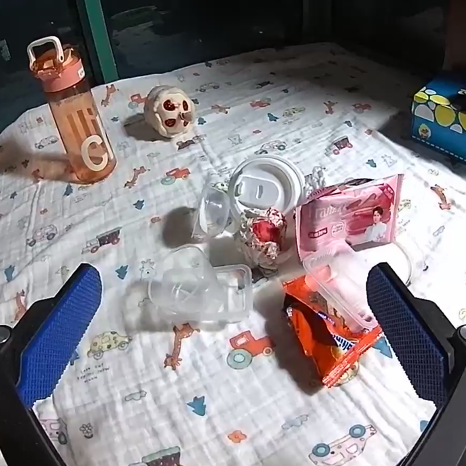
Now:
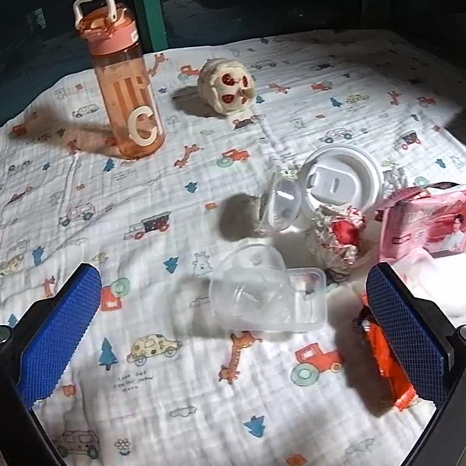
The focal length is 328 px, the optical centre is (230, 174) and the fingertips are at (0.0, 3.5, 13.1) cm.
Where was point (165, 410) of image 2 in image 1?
[121, 396]
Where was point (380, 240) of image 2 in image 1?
[297, 235]
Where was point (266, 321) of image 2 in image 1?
[202, 313]
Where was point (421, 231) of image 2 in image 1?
[338, 225]
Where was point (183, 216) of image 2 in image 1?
[131, 230]
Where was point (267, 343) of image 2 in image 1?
[204, 333]
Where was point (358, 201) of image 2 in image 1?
[282, 204]
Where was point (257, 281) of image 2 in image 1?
[193, 279]
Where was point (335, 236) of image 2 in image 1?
[256, 235]
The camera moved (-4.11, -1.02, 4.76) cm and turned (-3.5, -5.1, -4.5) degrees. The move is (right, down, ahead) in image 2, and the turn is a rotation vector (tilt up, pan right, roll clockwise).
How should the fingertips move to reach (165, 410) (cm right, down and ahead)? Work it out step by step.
Match in image 1: (121, 396)
Lens distortion: noticeable, but triangulation still works here
With the camera's turn undone = (121, 396) rotated by (3.5, 5.1, 4.5) degrees = (141, 355)
Disparity in y = 355 - 410 = -55 px
Pixels from centre = 355 - 174 = 181 px
Depth = (focal length · move down - pixels from centre · move ahead) / disparity = (328 · (-1.02) - 181 · 4.76) / (-55) = (-334.56 - 861.56) / (-55) = -1196.12 / (-55) = 21.7 cm
Right of the camera ≈ -5.4 cm
Down from the camera ≈ 19.7 cm
From the fingertips = (right, down, depth) - fingertips = (-5.4, 19.7, 21.7) - (0.0, 3.5, 13.1) = (-5.4, 16.2, 8.6) cm
Between the fingers? no
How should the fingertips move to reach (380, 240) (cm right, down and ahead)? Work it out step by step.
Match in image 1: (297, 235)
Lens distortion: too large to triangulate
Estimated depth ≈ 25.2 cm
Right of the camera ≈ 12.6 cm
Down from the camera ≈ 5.6 cm
From the fingertips = (right, down, depth) - fingertips = (12.6, 5.6, 25.2) - (0.0, 3.5, 13.1) = (12.6, 2.1, 12.1) cm
Between the fingers? no
